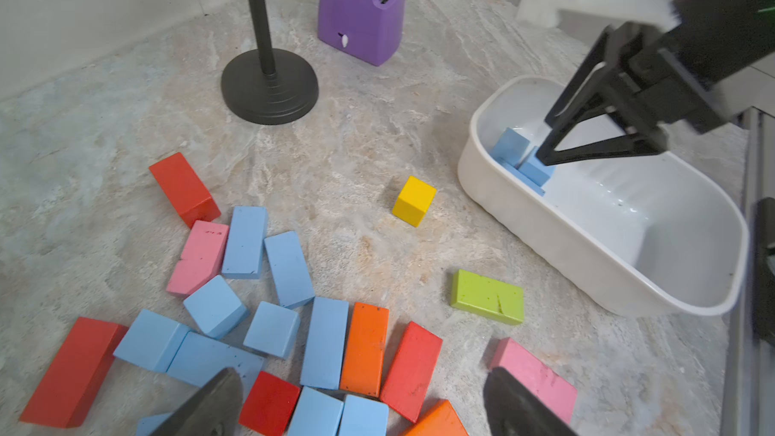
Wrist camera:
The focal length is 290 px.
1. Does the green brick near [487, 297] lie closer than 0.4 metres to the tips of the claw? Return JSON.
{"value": true}
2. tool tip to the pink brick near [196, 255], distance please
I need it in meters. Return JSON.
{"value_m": 0.191}
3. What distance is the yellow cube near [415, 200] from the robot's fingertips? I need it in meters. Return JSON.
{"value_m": 0.184}
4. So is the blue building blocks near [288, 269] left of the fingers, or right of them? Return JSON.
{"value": "left"}
